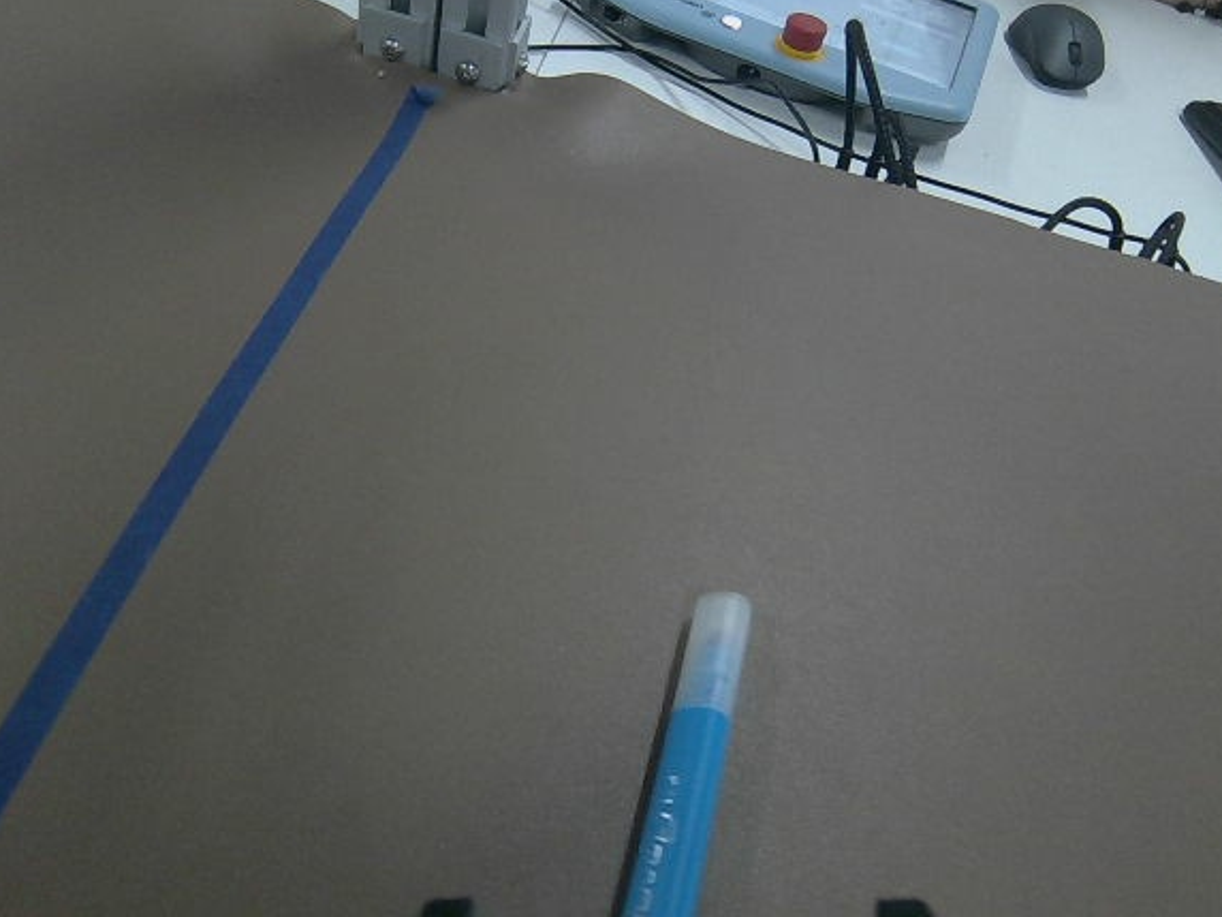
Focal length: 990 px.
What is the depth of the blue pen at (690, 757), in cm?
27.1
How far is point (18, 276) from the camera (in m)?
0.345
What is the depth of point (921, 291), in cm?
43.9
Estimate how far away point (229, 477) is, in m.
0.308
